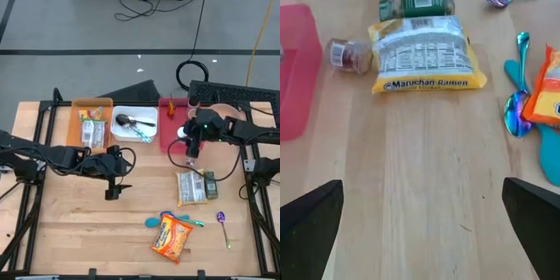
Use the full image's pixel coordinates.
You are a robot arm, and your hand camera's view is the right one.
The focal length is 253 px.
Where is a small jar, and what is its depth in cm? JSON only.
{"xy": [347, 55], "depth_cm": 33.5}
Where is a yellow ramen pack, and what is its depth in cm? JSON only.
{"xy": [427, 55], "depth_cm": 31.0}
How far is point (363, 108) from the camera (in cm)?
33.4
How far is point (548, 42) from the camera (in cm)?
35.0
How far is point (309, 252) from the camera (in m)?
0.076
